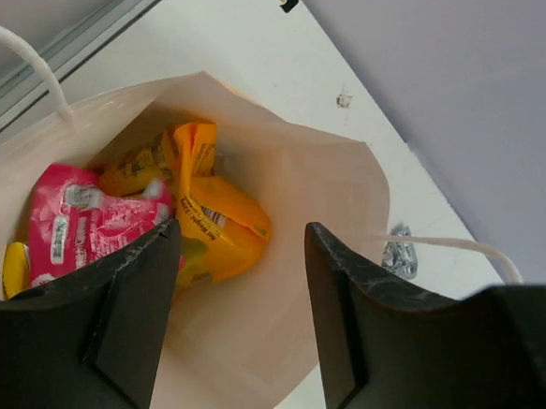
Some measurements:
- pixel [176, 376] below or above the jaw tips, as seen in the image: below
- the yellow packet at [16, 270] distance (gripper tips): 13.9cm
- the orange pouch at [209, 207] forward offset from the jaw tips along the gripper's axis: 9.3cm
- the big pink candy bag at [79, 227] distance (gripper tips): 13.1cm
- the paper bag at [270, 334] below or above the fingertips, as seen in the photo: below
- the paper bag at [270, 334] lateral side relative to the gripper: right
